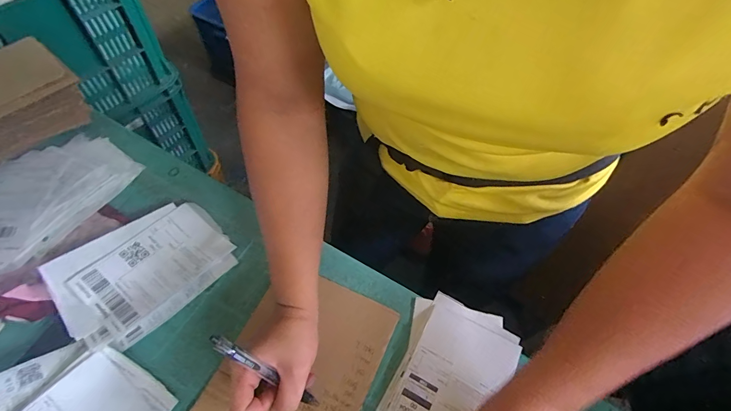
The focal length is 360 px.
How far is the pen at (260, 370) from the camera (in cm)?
32.4
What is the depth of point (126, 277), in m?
0.410
